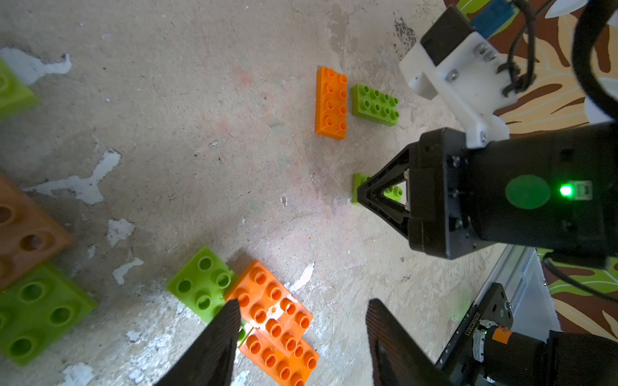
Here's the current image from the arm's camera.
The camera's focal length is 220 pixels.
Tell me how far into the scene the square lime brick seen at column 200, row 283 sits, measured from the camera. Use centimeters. Around 14.2cm.
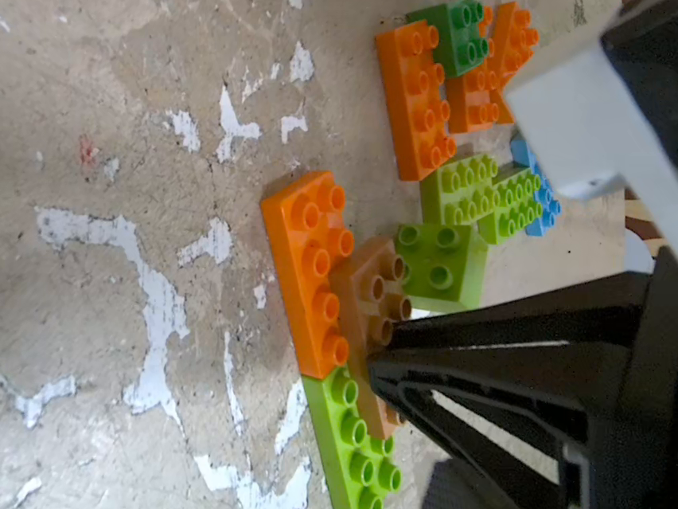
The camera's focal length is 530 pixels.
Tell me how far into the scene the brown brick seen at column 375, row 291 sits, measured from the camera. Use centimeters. Around 21.1cm.
